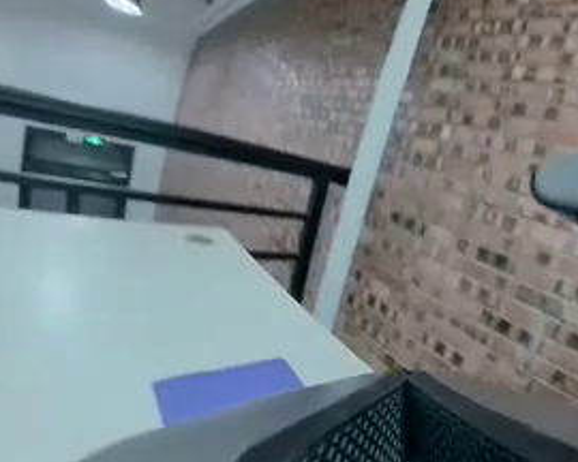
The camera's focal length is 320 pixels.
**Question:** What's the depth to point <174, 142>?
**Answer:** ~103.9 centimetres

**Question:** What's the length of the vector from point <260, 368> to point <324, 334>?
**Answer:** ~13.1 centimetres

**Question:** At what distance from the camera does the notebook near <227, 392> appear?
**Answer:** ~35.0 centimetres

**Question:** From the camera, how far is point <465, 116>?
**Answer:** ~96.6 centimetres

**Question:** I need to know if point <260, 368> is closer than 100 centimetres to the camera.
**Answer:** Yes

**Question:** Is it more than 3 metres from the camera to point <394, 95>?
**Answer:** No

